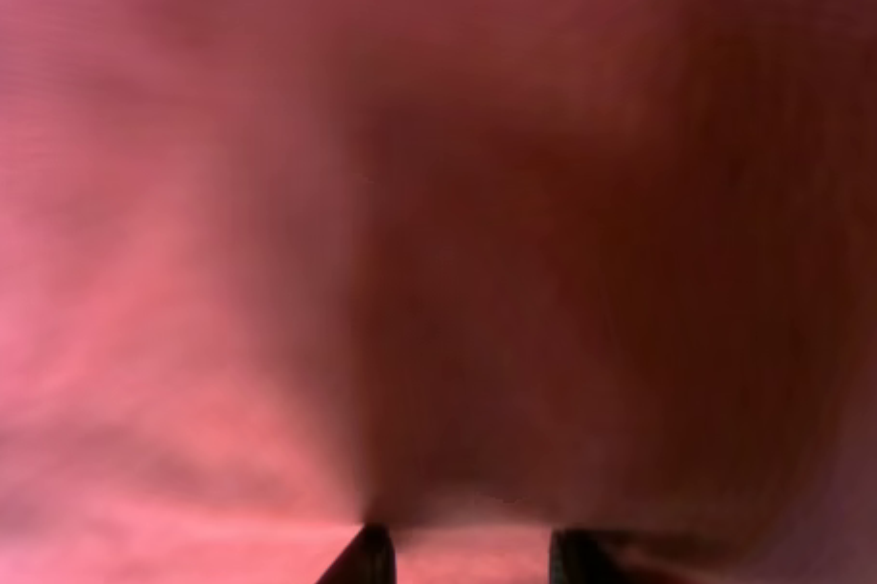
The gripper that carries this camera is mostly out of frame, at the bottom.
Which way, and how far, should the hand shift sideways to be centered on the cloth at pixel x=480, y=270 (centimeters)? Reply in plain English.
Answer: Estimate: 0.2 cm to the right.
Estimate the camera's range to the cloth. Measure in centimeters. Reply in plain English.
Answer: It's roughly 8.2 cm from the lens.
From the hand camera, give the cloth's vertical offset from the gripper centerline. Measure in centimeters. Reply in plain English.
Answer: Target offset 4.5 cm up.
